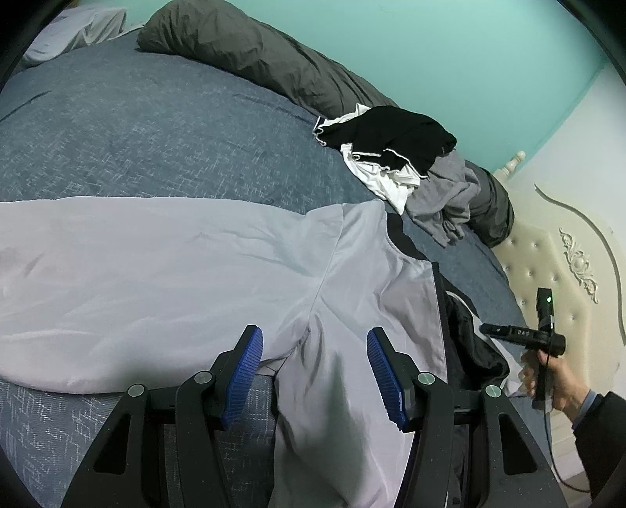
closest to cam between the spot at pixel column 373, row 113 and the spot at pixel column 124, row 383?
spot at pixel column 124, row 383
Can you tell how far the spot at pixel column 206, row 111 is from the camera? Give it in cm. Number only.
33.4
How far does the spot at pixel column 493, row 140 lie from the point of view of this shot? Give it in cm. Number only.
88.7
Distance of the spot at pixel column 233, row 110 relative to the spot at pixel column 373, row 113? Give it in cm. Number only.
41.5
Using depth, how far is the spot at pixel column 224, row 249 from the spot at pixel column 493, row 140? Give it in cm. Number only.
141.8
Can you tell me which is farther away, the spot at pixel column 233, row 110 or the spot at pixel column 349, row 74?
spot at pixel column 349, row 74
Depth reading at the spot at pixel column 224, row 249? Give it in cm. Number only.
17.6
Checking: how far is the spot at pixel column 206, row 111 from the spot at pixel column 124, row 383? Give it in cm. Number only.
43.1
